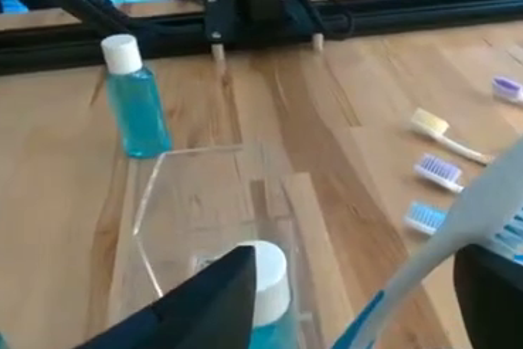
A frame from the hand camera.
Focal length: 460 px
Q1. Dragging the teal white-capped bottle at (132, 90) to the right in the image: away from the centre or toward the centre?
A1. Toward the centre.

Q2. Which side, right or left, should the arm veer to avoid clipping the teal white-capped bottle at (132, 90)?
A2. Right.

